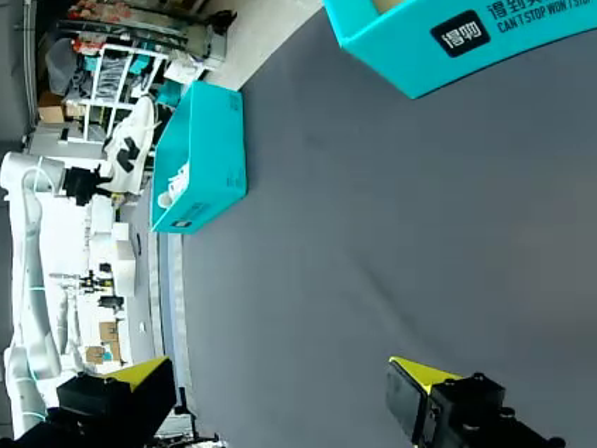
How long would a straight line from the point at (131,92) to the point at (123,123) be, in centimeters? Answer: 358.3 centimeters.
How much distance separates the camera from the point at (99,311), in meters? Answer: 3.615 meters.
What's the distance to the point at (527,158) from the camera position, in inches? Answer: 9.2 inches.
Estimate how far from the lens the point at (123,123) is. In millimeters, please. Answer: 656 millimeters.
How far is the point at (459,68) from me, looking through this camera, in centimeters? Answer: 27.6 centimeters.
